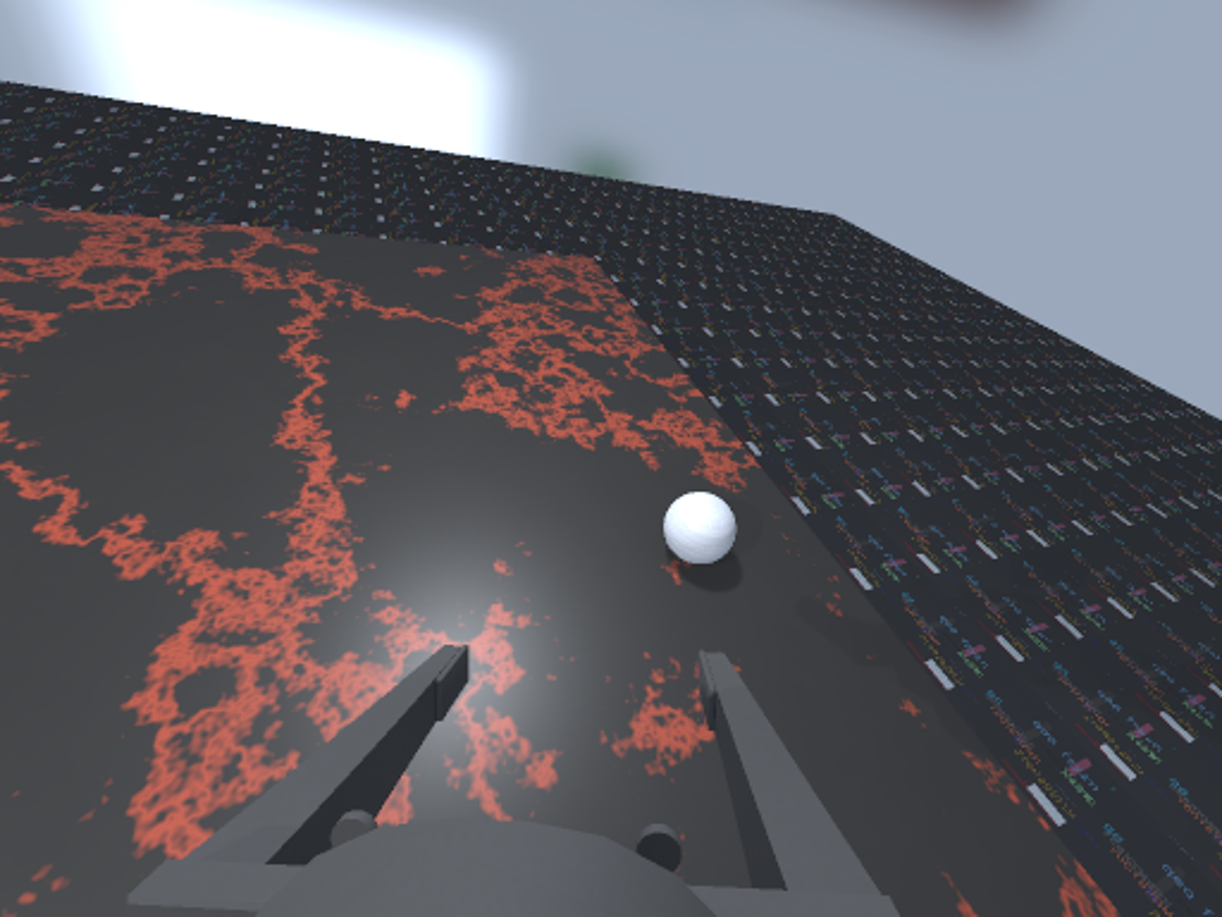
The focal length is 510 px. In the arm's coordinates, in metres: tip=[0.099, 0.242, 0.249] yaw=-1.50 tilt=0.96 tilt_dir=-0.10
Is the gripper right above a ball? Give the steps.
Ball: pixel (700, 528)
Going straight down, the gripper lands at: (508, 868)
Gap right in the picture ~ 0.117 m
Gap up in the picture ~ 0.235 m
Picture right, in the arm's axes = (cos(yaw), sin(yaw)) = (cos(-1.50), sin(-1.50)) = (0.071, -0.997)
Picture up, in the arm's axes = (-sin(yaw), cos(yaw)) = (0.997, 0.071)
Move = gap right * picture right + gap up * picture up = 0.117 * (0.071, -0.997) + 0.235 * (0.997, 0.071) = (0.243, -0.100) m
Target = tip + move = (0.099, 0.242) + (0.243, -0.100) = (0.342, 0.142) m
Length of the move = sqrt(0.243**2 + (-0.100)**2) = 0.263 m
Lined up (within 0.02 m)? 0.263 >= 0.02, so no
